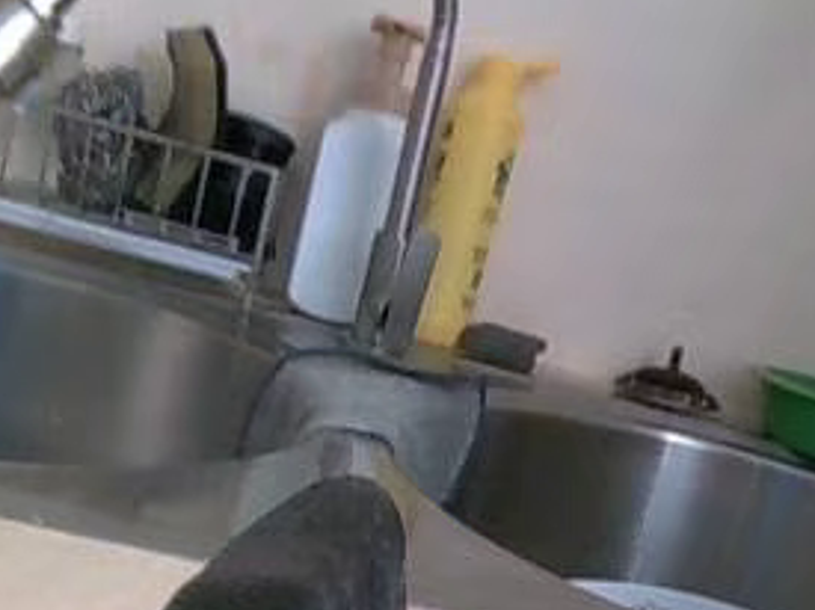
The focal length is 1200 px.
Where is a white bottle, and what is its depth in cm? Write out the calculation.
Position in the image: (354, 182)
Edge pixels: (319, 315), (393, 19)
Span in the image = sqrt((393 - 319)**2 + (315 - 19)**2) = 305 px
True span ~ 19.6 cm
Distance from the camera = focal length * true span / span in the image = 1200 * 19.6 / 305 = 77.1 cm
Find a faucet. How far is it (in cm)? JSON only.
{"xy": [4, 34], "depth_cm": 55.0}
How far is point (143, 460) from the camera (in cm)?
72.6
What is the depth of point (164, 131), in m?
0.75
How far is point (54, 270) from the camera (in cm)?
73.3
